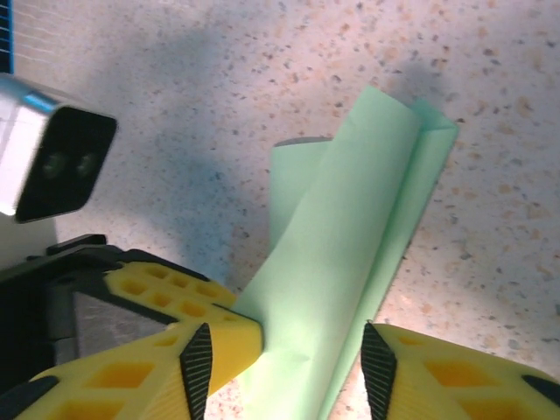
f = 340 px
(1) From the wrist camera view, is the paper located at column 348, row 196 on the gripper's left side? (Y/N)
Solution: N
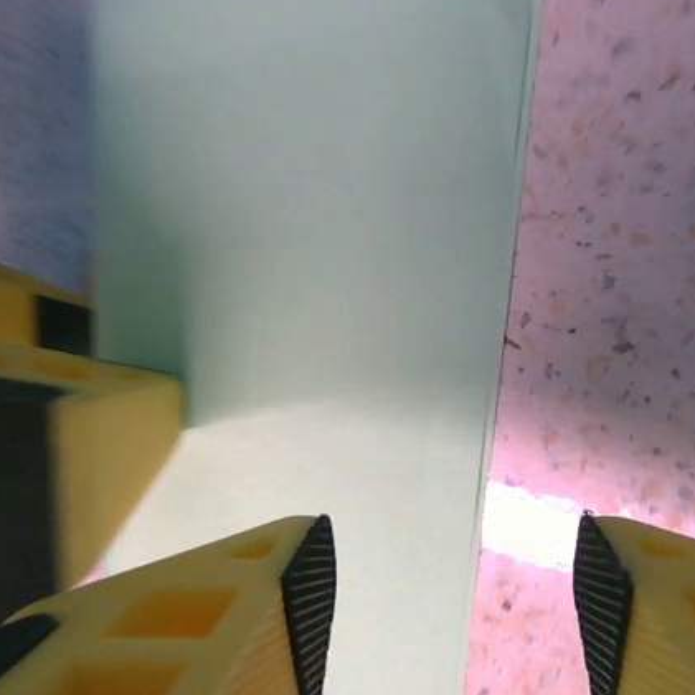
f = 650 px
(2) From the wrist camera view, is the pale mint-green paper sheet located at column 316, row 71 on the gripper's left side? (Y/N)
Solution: Y
